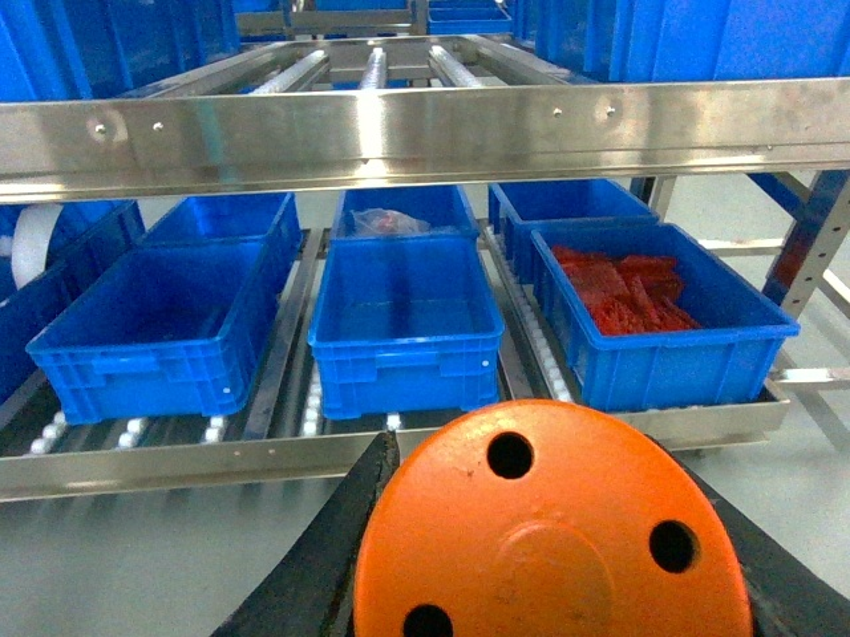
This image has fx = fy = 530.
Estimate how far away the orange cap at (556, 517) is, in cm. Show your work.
Physical size ≈ 4.3 cm
Edges: (369, 517), (719, 517)
Size in the image = 719 − 369 = 350 px
Depth = focal length × physical size ÷ size in the image = 530 × 4.3 ÷ 350 = 6.5 cm
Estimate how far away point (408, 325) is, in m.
1.207
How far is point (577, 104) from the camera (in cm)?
56.7
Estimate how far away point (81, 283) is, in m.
1.265
